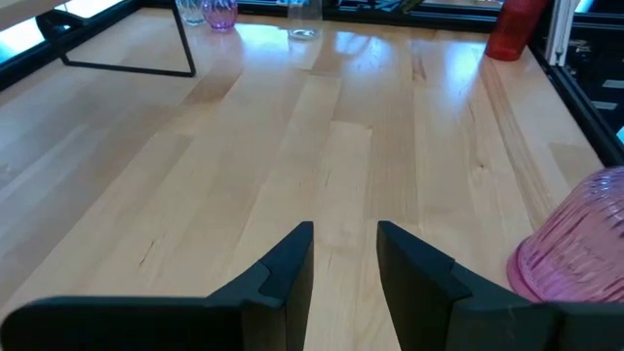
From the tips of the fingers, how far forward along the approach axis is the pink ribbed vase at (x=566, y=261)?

About 2.3 inches.

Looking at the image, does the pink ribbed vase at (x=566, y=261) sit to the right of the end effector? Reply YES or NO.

YES.

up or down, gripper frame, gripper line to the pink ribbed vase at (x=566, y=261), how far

Down by 2.1 inches.

